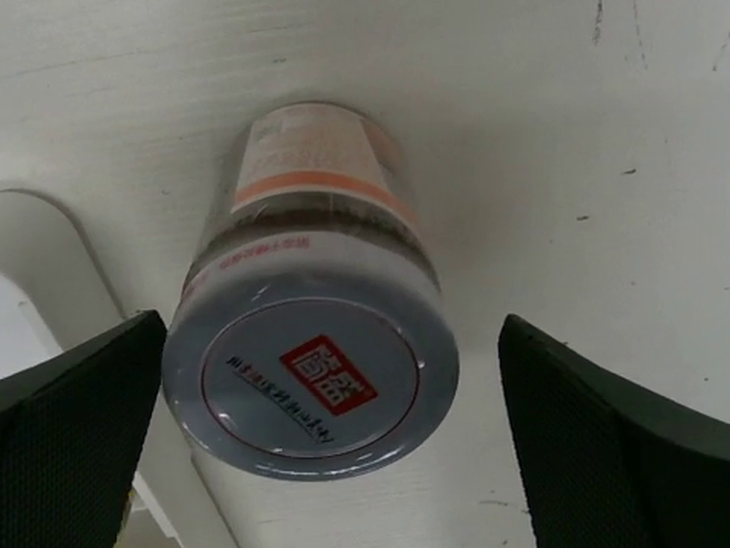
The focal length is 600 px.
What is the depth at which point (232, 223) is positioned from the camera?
0.128 meters

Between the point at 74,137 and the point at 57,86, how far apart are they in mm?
16

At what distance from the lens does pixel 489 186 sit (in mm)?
205

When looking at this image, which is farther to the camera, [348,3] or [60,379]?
[348,3]

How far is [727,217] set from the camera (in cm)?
21.9

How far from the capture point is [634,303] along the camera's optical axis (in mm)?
238

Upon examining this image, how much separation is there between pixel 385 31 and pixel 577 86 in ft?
0.209

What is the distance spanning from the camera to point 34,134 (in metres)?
0.183

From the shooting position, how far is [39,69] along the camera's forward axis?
173 millimetres

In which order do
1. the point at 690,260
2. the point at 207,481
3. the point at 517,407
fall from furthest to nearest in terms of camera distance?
1. the point at 207,481
2. the point at 690,260
3. the point at 517,407

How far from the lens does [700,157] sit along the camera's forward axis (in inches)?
8.07

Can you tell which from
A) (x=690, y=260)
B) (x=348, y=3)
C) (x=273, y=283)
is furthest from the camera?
(x=690, y=260)

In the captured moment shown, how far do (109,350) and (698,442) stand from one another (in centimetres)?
10.1

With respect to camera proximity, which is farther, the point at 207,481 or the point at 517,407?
the point at 207,481

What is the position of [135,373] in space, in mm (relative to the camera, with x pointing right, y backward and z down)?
(-50, -130, 22)

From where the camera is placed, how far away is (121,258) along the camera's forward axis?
21.1 centimetres

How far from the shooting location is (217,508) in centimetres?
29.1

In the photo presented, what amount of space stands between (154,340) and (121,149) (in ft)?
0.256

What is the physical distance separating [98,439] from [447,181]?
5.33 inches

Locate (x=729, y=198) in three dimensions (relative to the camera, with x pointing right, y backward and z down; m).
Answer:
(0.131, -0.215, -0.027)

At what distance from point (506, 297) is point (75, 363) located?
0.541 feet

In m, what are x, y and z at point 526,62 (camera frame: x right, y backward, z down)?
(0.050, -0.183, -0.065)

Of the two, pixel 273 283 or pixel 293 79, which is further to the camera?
pixel 293 79
